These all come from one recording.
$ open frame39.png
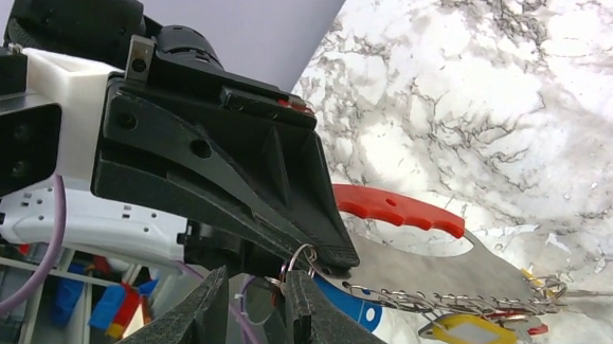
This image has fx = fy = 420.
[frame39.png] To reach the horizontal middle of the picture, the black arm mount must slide right.
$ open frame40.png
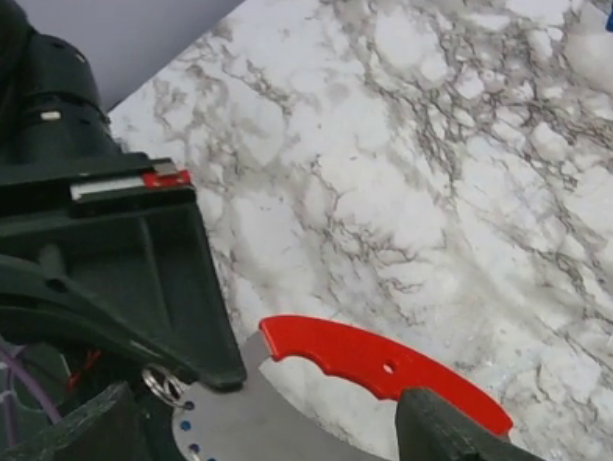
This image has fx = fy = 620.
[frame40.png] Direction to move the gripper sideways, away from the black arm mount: right.
